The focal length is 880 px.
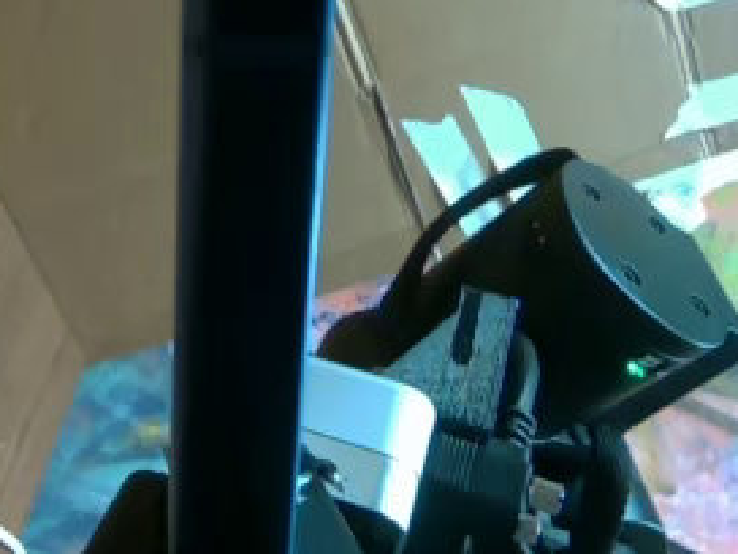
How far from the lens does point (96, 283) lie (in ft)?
3.39

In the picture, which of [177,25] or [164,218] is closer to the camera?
[177,25]

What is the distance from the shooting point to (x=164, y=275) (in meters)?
1.03

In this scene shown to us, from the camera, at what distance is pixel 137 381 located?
1110 mm

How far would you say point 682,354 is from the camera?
231 millimetres

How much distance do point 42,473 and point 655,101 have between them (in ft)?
2.45

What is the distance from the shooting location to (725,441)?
3.970 feet

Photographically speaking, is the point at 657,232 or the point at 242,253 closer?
the point at 242,253

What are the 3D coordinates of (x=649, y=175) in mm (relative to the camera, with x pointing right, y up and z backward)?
(295, 113, -1026)

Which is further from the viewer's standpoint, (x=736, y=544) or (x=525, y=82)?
(x=736, y=544)

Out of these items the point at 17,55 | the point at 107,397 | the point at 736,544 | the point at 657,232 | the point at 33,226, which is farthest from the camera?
the point at 736,544

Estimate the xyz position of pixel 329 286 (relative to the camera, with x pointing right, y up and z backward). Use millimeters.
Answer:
(-50, -11, -1058)

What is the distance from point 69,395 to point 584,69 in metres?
0.67

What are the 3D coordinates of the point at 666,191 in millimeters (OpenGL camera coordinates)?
(314, 96, -1037)

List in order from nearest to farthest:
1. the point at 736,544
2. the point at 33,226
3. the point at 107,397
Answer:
the point at 33,226 → the point at 107,397 → the point at 736,544

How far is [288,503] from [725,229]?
1.08m

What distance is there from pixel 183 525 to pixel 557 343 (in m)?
0.18

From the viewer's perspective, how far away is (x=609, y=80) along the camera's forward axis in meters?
0.97

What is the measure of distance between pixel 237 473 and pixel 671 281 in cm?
19.7

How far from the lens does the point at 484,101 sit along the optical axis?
96.7 centimetres

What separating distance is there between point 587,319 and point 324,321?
2.807ft

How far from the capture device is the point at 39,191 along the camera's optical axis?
38.19 inches

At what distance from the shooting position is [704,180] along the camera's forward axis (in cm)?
103.6
